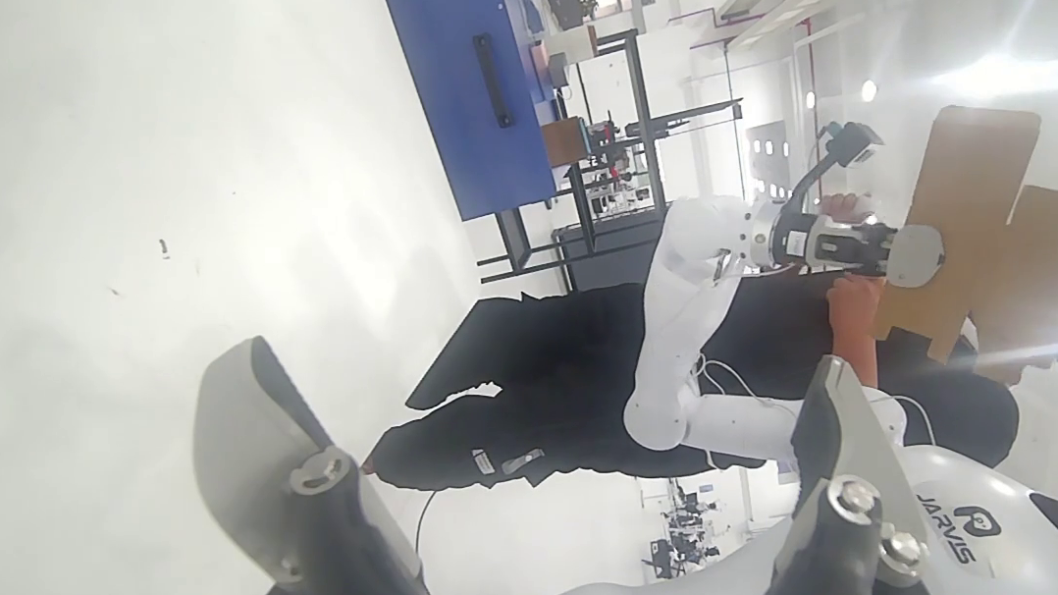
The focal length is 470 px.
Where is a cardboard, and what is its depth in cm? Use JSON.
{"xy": [1023, 278], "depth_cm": 39.7}
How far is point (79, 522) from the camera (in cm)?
19.2
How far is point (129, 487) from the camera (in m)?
0.217
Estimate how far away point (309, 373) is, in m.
0.360
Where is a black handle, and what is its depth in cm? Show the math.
Position in the image: (481, 40)
Edges: (480, 33), (505, 127)
Size in the image = √((505 - 480)² + (127 - 33)²) = 97 px
Real size ≈ 14.6 cm
Depth = focal length × real size / size in the image = 470 × 14.6 / 97 = 70.7 cm
